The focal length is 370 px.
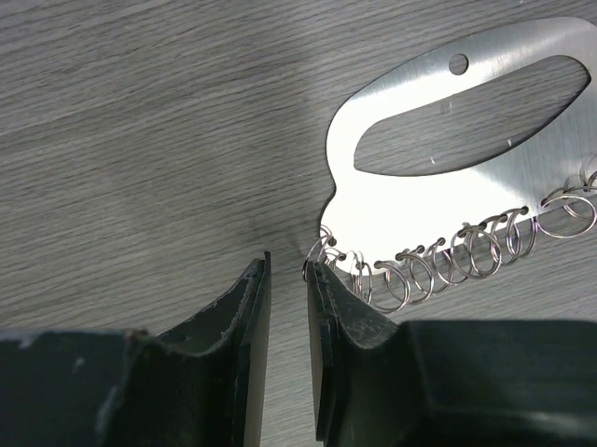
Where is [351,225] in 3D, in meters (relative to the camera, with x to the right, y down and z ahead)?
(0.023, 0.000, 0.161)

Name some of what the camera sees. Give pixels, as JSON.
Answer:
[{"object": "keyring plate", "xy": [448, 200]}]

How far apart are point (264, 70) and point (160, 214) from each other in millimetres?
72

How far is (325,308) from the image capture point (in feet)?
0.307

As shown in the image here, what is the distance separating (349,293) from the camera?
0.105m

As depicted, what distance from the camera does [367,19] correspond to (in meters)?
0.136

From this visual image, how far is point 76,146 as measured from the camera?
14.2 cm

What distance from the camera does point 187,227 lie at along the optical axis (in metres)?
0.156

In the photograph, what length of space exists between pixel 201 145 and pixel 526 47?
0.443 ft

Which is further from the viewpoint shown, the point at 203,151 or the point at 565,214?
the point at 565,214

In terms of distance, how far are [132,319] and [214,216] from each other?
63 millimetres

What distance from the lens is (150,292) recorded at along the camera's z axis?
164 mm

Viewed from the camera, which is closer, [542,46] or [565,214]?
[542,46]

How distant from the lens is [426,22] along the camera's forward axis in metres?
0.138

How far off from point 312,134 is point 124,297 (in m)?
0.110

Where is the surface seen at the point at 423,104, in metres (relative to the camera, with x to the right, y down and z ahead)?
(0.050, -0.049, 0.148)

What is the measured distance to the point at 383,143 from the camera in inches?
5.96

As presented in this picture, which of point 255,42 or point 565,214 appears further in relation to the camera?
point 565,214
